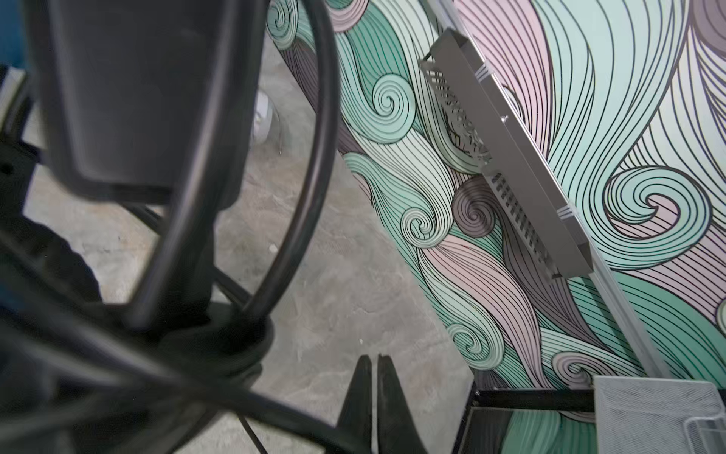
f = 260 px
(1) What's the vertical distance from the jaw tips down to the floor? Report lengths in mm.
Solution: About 370 millimeters.
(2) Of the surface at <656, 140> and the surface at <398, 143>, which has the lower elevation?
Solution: The surface at <398, 143>.
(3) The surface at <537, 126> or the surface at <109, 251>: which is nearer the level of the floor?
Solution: The surface at <109, 251>.
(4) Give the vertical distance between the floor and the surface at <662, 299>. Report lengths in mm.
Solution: About 433 millimeters.
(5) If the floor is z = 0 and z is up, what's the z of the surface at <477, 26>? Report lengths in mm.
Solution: About 409 millimeters.
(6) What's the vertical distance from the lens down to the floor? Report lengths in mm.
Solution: About 453 millimeters.
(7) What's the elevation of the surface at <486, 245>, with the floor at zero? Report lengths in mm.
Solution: About 210 millimeters.
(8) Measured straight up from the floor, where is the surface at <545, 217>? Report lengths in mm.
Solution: About 374 millimeters.
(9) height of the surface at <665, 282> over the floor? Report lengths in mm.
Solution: About 448 millimeters.
